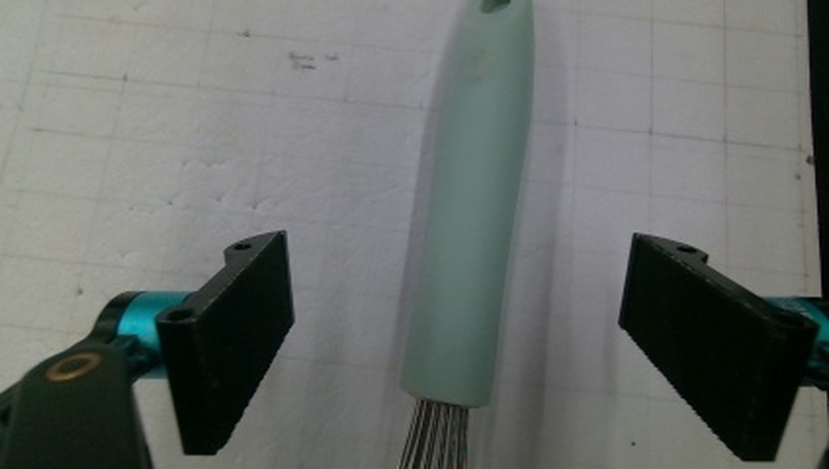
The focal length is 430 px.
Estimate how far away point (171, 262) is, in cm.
12.6
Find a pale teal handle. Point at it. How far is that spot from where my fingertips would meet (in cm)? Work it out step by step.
Where the fingertips would meet: at (450, 262), depth ≈ 11.4 cm
Pale teal handle: at (487, 98), depth ≈ 11.2 cm
Forward = object depth - fingertip depth = 11.2 - 11.4 = -0.2 cm
Right of the fingertips ≈ 1.0 cm
Down from the fingertips ≈ -4.3 cm
Straight-line distance = √(forward² + right² + down²) = √((-0.2)² + 1.0² + (-4.3)²) = 4.4 cm
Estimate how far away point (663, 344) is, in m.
0.08
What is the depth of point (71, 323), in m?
0.12
